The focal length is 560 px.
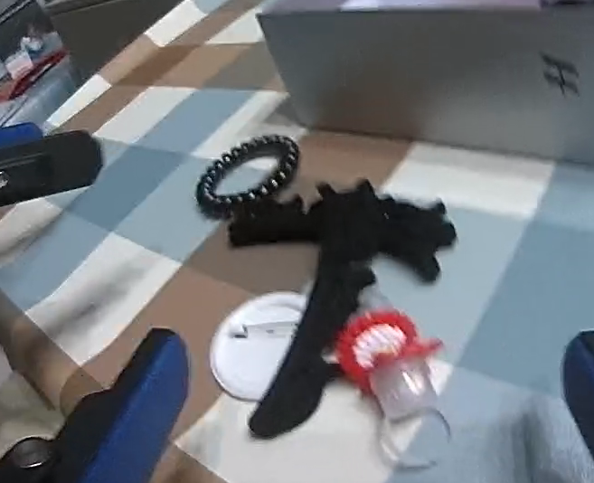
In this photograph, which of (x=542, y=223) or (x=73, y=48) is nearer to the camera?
(x=542, y=223)

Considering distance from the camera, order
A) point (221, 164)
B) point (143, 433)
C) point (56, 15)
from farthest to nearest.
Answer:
point (56, 15), point (221, 164), point (143, 433)

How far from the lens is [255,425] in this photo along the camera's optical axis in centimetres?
15.7

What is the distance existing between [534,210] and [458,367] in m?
0.066

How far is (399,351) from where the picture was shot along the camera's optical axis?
0.146m

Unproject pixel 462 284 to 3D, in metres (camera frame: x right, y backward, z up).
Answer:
(0.052, -0.172, -0.014)

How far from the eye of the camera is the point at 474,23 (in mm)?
173

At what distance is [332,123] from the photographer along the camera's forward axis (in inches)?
10.30

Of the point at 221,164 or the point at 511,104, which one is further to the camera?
the point at 221,164

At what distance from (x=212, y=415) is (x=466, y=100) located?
14.5 cm

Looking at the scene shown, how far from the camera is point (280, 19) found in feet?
0.764

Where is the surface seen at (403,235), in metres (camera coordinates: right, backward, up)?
(0.035, -0.180, 0.002)

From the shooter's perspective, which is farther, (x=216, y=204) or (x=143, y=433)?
(x=216, y=204)

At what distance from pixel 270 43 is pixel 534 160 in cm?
13.1

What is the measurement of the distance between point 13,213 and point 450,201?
0.948 feet

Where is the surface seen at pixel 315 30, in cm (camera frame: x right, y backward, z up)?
(0.6, -22.4, 8.8)

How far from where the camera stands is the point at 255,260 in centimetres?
22.0

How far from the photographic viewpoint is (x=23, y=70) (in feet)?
3.373

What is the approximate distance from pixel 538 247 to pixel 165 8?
52.7cm

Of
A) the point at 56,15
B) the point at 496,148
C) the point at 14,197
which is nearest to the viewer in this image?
the point at 14,197

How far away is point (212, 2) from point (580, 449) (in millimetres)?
512

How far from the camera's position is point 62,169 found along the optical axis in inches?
6.63

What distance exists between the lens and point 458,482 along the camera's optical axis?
0.128m
